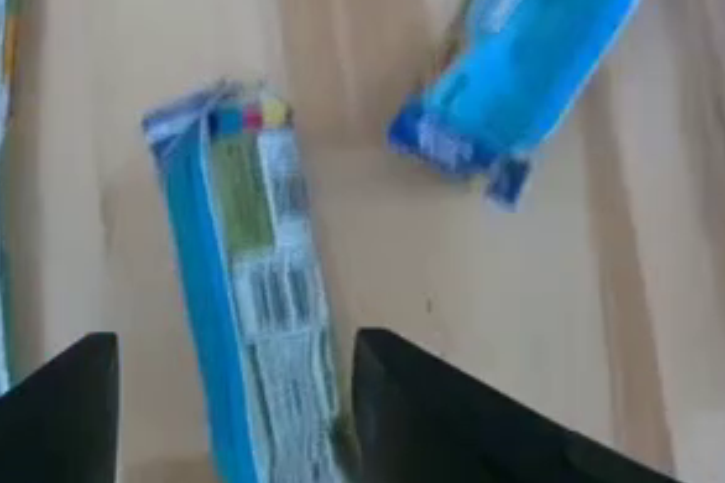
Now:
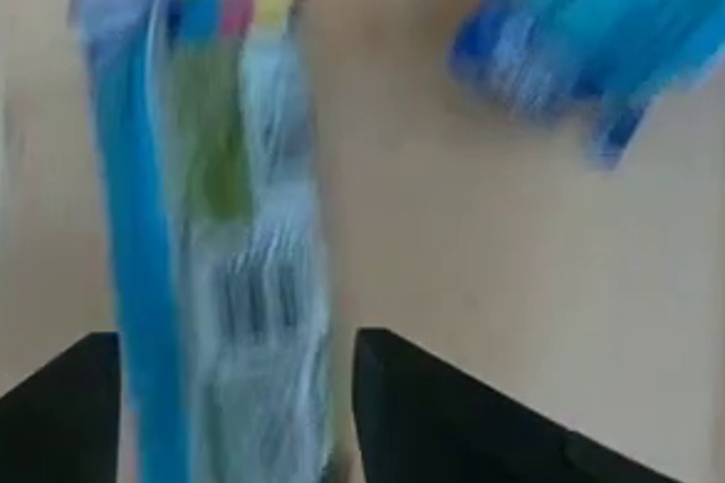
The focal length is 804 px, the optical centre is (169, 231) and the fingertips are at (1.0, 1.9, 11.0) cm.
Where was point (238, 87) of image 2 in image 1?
[257, 161]
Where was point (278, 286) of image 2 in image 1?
[294, 286]
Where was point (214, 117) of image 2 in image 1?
[243, 180]
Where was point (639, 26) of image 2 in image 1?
[502, 116]
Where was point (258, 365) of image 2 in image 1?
[284, 339]
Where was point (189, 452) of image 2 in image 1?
[244, 391]
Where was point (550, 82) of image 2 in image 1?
[455, 154]
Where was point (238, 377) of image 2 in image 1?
[272, 347]
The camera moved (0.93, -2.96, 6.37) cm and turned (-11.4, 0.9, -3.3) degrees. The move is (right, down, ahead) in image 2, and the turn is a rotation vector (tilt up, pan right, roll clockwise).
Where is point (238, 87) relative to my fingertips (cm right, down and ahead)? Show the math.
Same point in image 1: (257, 161)
Lens distortion: small
With the camera's turn undone = (257, 161) rotated by (11.4, -0.9, 3.3) degrees = (256, 0)
Shift in y = 0 - 87 = -87 px
Pixels from centre = 0 - 231 = -231 px
Depth = (focal length * move down - pixels from centre * move ahead) / shift = (804 * (-2.96) - (-231) * 6.37) / (-87) = (-2379.84 - (-1471.47)) / (-87) = -908.37 / (-87) = 10.4 cm
Right of the camera = (x - centre x) * depth / focal length = (238 - 169) * 10.4 / 804 = 0.9 cm
Down from the camera = (y - centre y) * depth / focal length = (87 - 231) * 10.4 / 804 = -1.9 cm
Offset = (right, down, depth) - fingertips = (0.9, -1.9, 10.4) - (1.0, 1.9, 11.0) = (-0.1, -3.8, -0.6) cm
Between the fingers? no
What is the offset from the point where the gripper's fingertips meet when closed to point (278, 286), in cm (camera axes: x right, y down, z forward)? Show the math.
Same point in image 1: (294, 286)
Lens distortion: small
With the camera's turn undone = (294, 286) rotated by (11.4, -0.9, 3.3) degrees = (283, 132)
Shift in y = 132 - 286 = -154 px
Pixels from centre = 132 - 231 = -99 px
Depth = (focal length * move down - pixels from centre * move ahead) / shift = (804 * (-2.96) - (-99) * 6.37) / (-154) = (-2379.84 - (-630.63)) / (-154) = -1749.21 / (-154) = 11.4 cm
Right of the camera = (x - centre x) * depth / focal length = (278 - 169) * 11.4 / 804 = 1.5 cm
Down from the camera = (y - centre y) * depth / focal length = (286 - 231) * 11.4 / 804 = 0.8 cm
Offset = (right, down, depth) - fingertips = (1.5, 0.8, 11.4) - (1.0, 1.9, 11.0) = (0.5, -1.1, 0.4) cm
Between the fingers? maybe
